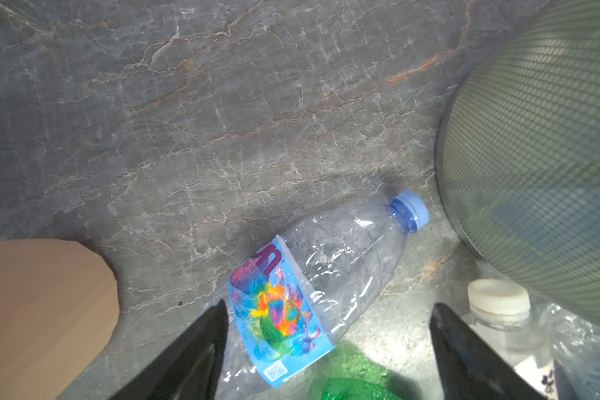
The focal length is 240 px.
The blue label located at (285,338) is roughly 1.9 inches across.
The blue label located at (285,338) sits 6.2 inches from the camera.
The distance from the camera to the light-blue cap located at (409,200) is 7.5 inches.
